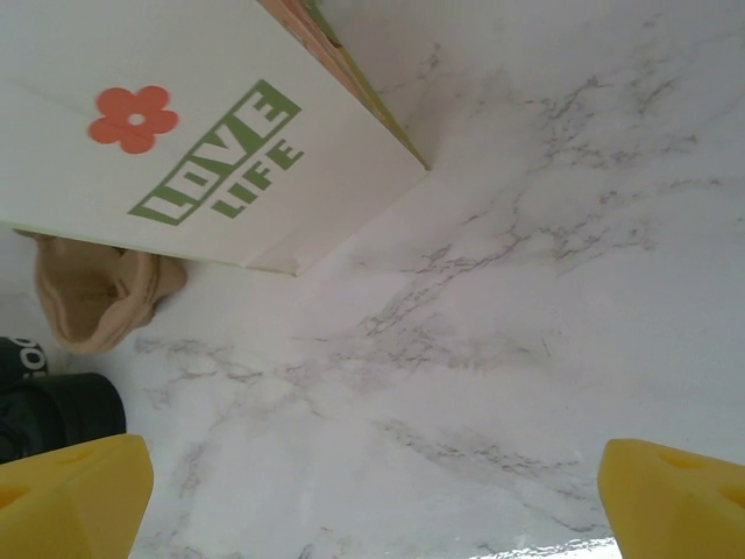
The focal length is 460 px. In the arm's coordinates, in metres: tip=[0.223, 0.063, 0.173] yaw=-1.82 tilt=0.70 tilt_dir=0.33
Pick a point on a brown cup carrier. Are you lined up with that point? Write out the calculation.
Brown cup carrier: pixel (99, 291)
Going straight down, the gripper lands at: (505, 393)
Gap right in the image ≈ -0.292 m
Gap up in the image ≈ 0.063 m
Image right, in the arm's axes = (cos(yaw), sin(yaw)) = (cos(-1.82), sin(-1.82)) = (-0.247, -0.969)
Image up, in the arm's axes = (-sin(yaw), cos(yaw)) = (0.969, -0.247)
Move = gap right · image right + gap up · image up = -0.292 · (-0.247, -0.969) + 0.063 · (0.969, -0.247) = (0.133, 0.267) m
Goal = tip + move = (0.223, 0.063) + (0.133, 0.267) = (0.356, 0.330) m
Length of the move = √(0.133² + 0.267²) = 0.298 m
Lined up (within 0.02 m)? 0.298 ≥ 0.02, so no
